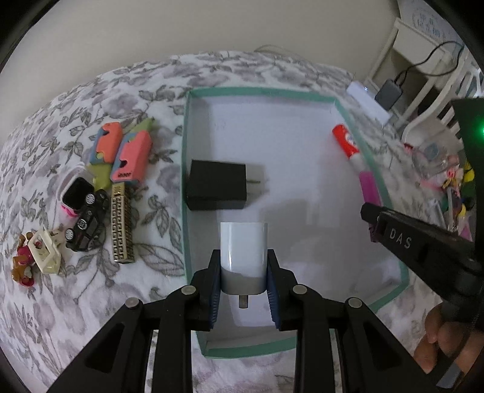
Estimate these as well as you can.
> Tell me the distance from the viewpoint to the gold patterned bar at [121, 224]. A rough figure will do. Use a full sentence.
The gold patterned bar at [121, 224] lies at roughly 15 centimetres from the camera.
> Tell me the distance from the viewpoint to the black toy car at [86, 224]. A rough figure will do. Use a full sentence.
The black toy car at [86, 224] lies at roughly 13 centimetres from the camera.
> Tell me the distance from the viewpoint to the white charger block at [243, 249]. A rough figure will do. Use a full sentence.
The white charger block at [243, 249] lies at roughly 10 centimetres from the camera.
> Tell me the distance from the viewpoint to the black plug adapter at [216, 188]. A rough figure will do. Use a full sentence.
The black plug adapter at [216, 188] lies at roughly 15 centimetres from the camera.
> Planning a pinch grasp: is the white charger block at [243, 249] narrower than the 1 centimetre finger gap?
No
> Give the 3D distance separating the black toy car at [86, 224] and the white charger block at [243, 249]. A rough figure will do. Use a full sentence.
distance from the black toy car at [86, 224] to the white charger block at [243, 249] is roughly 16 centimetres
